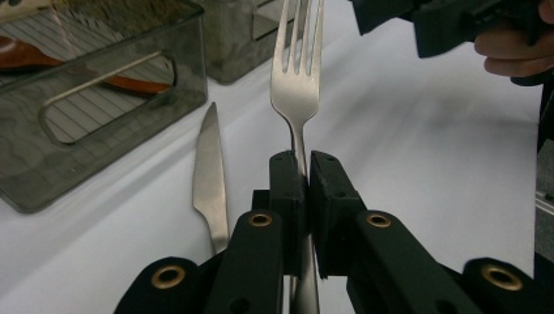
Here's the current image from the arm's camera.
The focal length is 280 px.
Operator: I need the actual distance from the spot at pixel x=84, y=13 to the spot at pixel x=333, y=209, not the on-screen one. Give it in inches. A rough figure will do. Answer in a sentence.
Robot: It comes to 15 inches.
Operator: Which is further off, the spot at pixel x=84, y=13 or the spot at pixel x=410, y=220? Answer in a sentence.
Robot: The spot at pixel x=84, y=13 is more distant.
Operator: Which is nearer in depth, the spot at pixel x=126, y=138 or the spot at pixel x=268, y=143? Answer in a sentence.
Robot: The closer one is the spot at pixel x=126, y=138.
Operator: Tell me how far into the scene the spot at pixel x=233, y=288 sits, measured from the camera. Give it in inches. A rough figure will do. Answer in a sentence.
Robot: That's 2 inches.
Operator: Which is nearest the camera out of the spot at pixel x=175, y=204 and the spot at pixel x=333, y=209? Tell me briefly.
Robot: The spot at pixel x=333, y=209, I think.
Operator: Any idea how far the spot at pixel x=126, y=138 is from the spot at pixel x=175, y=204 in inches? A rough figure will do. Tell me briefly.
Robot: Straight line: 2 inches.
